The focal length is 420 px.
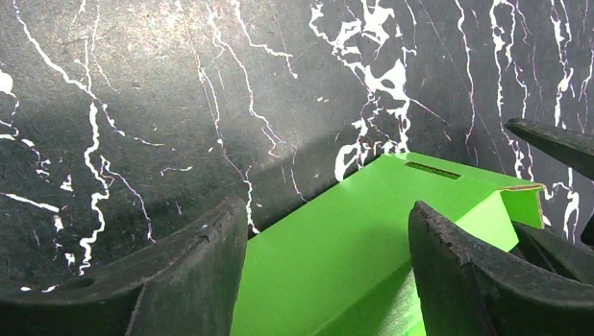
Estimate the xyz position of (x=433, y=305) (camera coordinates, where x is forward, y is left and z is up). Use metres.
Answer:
(0.109, -0.037, -0.037)

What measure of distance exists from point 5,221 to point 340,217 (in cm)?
12.8

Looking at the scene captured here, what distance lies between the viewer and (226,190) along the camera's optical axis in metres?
0.195

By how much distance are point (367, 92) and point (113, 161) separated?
4.97 inches

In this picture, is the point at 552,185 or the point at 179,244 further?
the point at 552,185

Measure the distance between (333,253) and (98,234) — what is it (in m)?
0.095

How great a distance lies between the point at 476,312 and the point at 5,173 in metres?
0.163

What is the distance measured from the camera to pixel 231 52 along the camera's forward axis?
186 mm

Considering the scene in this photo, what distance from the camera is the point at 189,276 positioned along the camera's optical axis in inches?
3.63

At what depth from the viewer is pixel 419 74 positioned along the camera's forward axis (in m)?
0.232

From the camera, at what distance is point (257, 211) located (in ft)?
0.664

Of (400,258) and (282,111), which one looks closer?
(400,258)

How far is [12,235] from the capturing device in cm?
16.2

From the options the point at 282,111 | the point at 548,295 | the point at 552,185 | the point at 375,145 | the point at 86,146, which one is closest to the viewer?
the point at 548,295

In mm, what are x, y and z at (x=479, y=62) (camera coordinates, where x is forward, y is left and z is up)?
(251, -115, 66)

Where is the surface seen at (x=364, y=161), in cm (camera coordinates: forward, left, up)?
(22.5, -3.7, 0.3)

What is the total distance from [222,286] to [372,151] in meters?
0.131

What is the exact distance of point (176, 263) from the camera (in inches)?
3.48

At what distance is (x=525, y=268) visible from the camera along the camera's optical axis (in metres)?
0.082

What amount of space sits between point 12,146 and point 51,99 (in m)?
0.021

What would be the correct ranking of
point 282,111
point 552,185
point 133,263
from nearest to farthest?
point 133,263
point 282,111
point 552,185

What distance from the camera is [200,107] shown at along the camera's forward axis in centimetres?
18.4

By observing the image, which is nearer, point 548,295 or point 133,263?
point 548,295
